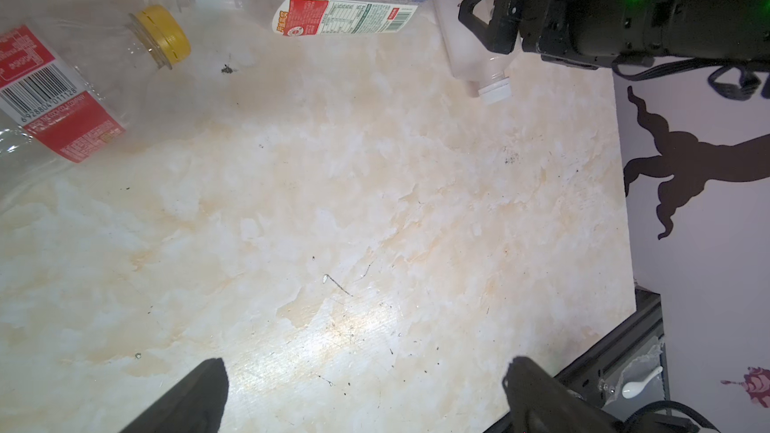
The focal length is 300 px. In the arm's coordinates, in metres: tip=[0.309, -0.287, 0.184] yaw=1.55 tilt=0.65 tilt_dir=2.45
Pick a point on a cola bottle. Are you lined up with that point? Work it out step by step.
Cola bottle: at (25, 106)
Spot straight below the gripper: (272, 277)
Error right in the image ≈ -0.125 m
Error up in the image ≈ 0.097 m
Image right, in the arm's axes = (cos(yaw), sin(yaw)) = (cos(1.55), sin(1.55)) = (0.021, 1.000)
Image up, in the arm's axes = (-sin(yaw), cos(yaw)) = (-1.000, 0.021)
Move = error right × image right + error up × image up = -0.125 × (0.021, 1.000) + 0.097 × (-1.000, 0.021) = (-0.100, -0.123) m
New position = tip + move = (0.309, -0.287) + (-0.100, -0.123) = (0.209, -0.410) m
Distance to move = √((-0.100)² + (-0.123)²) = 0.159 m
Lined up (within 0.02 m)? 0.159 ≥ 0.02, so no
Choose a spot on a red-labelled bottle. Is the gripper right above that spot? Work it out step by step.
Red-labelled bottle: at (344, 14)
Spot straight below the gripper: (272, 277)
Error right in the image ≈ 0.045 m
Error up in the image ≈ 0.195 m
Image right, in the arm's axes = (cos(yaw), sin(yaw)) = (cos(1.55), sin(1.55)) = (0.021, 1.000)
Image up, in the arm's axes = (-sin(yaw), cos(yaw)) = (-1.000, 0.021)
Move = error right × image right + error up × image up = 0.045 × (0.021, 1.000) + 0.195 × (-1.000, 0.021) = (-0.194, 0.049) m
New position = tip + move = (0.309, -0.287) + (-0.194, 0.049) = (0.115, -0.238) m
Distance to move = √((-0.194)² + 0.049²) = 0.200 m
Lined up (within 0.02 m)? 0.200 ≥ 0.02, so no
